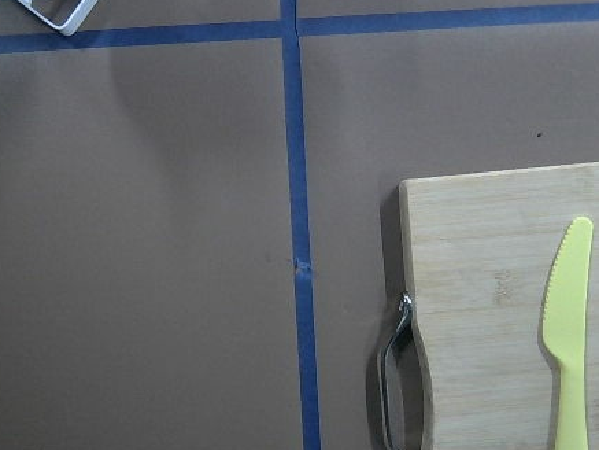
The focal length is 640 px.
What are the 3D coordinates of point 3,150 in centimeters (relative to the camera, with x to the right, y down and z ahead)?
(-16.7, -4.2, 35.3)

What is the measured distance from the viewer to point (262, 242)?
1.187 ft

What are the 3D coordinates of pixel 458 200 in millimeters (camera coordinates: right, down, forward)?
(87, -13, 355)

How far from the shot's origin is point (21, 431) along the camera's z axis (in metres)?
0.354

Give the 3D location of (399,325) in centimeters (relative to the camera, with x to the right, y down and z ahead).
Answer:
(5.6, 5.6, 35.9)

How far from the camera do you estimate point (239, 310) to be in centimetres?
36.1

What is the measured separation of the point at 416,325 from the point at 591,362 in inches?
3.89

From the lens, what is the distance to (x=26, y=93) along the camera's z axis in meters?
0.354

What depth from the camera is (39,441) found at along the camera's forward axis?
354mm

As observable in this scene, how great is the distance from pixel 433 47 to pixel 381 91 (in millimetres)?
38

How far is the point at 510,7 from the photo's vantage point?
36.9 cm

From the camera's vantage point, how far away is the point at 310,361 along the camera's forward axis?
364 mm

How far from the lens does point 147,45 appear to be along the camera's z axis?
0.358m

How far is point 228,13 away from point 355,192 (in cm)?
12.4

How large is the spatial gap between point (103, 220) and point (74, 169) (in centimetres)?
3.3

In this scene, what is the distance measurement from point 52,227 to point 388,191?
19.1 cm

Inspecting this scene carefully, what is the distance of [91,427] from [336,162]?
20.6 cm

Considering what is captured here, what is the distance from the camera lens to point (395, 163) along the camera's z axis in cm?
36.6
